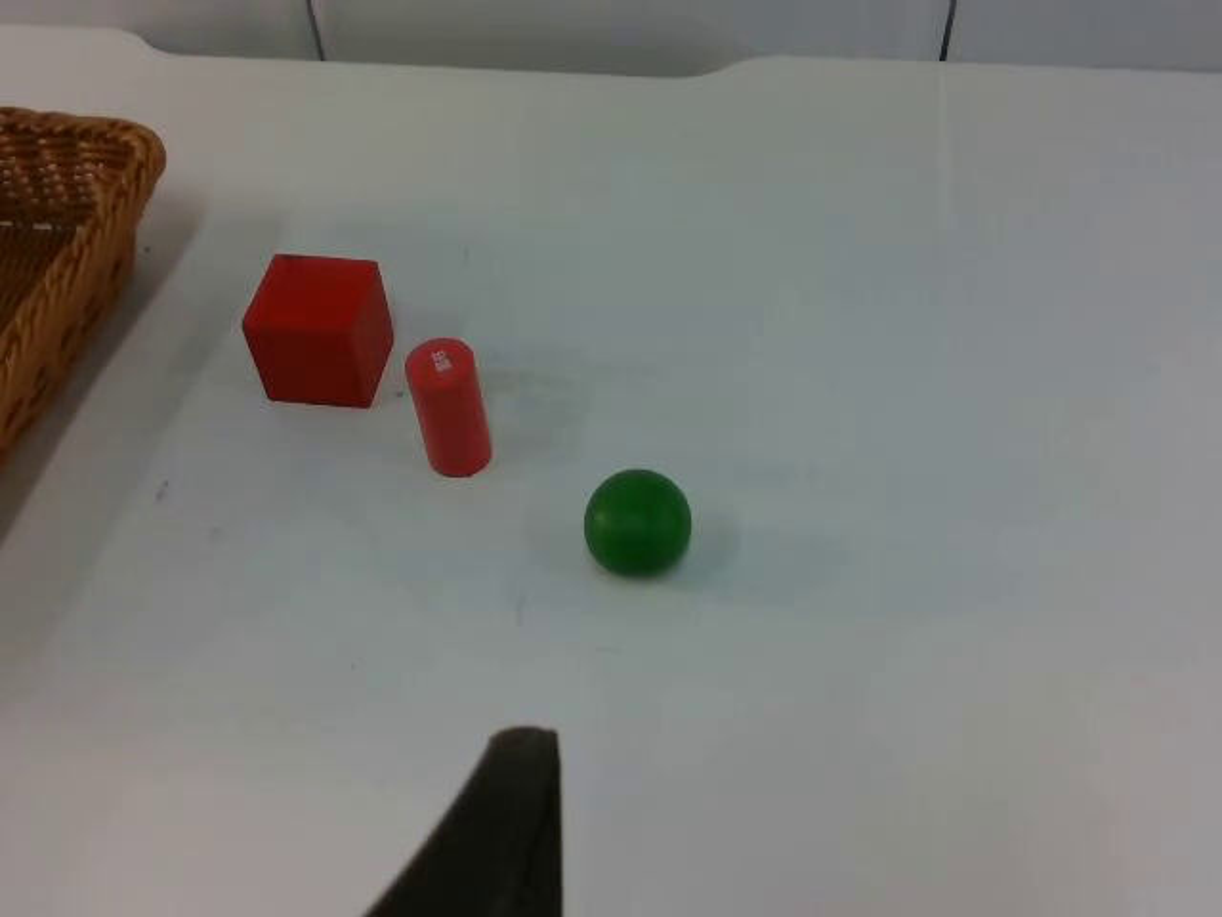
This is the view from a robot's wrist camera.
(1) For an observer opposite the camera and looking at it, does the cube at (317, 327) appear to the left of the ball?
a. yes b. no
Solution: b.
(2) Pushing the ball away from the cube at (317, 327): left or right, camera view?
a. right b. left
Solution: a.
